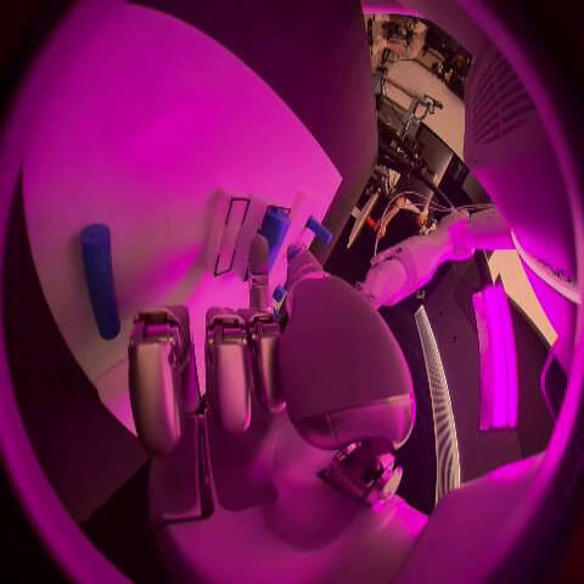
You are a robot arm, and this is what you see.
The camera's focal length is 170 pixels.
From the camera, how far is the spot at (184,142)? roughly 0.060 m
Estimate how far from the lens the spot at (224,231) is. roughly 0.108 m
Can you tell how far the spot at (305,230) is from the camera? roughly 0.269 m
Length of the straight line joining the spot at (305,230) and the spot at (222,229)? roughly 0.185 m
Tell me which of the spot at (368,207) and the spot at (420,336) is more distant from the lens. the spot at (420,336)
